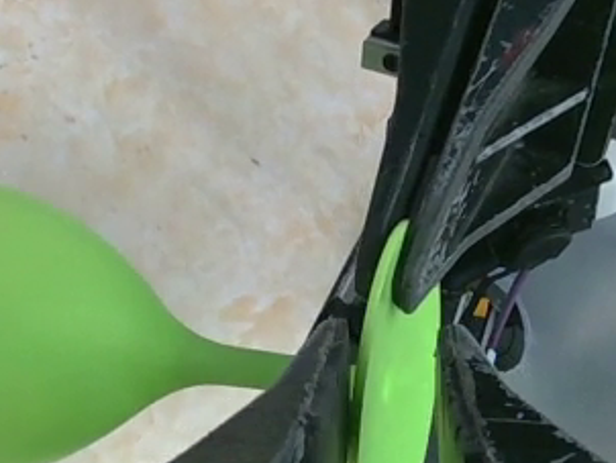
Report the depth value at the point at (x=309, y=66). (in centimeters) 59.3 centimeters
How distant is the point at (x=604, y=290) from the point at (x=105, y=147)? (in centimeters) 46.0 centimeters
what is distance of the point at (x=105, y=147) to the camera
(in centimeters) 44.9 centimeters
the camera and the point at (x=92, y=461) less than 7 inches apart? No
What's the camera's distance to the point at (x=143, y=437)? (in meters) 0.384 meters
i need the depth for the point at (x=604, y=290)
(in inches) 27.3 inches
